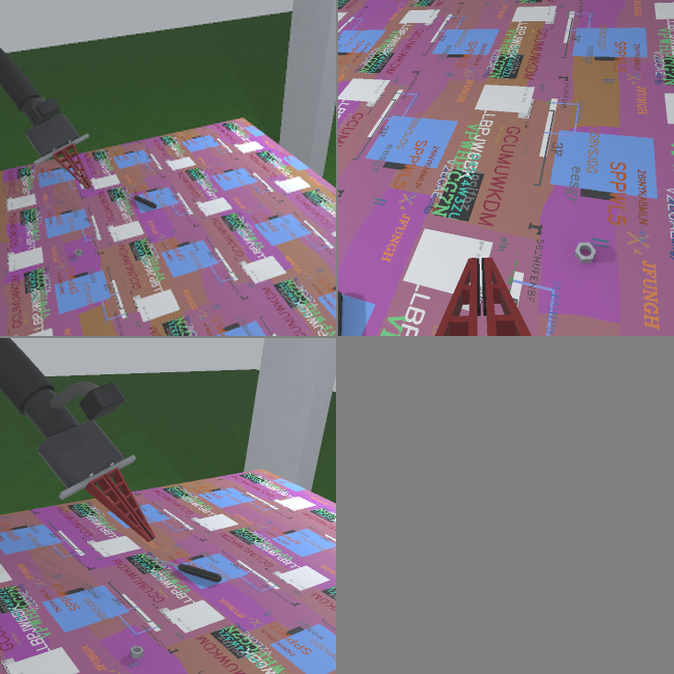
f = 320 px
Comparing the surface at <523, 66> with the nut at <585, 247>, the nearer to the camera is the nut at <585, 247>.
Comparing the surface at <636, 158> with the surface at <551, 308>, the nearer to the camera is the surface at <551, 308>.
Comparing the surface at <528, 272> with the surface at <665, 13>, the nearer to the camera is the surface at <528, 272>.
